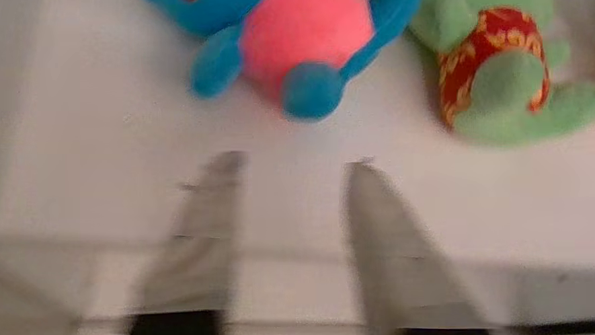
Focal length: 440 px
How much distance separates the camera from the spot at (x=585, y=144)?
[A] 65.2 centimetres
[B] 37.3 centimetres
[B]
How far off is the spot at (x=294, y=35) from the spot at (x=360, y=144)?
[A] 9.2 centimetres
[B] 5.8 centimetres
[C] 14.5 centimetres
[A]
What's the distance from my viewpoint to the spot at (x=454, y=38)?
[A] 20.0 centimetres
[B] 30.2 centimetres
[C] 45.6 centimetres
[B]
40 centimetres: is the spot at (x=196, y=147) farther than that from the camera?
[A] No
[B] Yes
[A]
